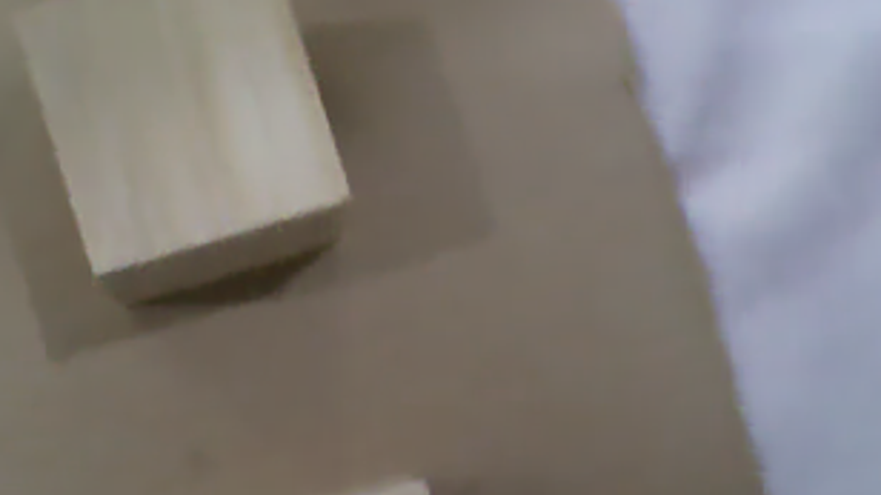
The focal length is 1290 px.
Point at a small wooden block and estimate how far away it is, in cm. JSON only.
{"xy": [190, 135], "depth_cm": 28.4}
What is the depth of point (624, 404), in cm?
35.0
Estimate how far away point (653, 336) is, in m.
0.352
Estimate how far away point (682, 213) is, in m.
0.355
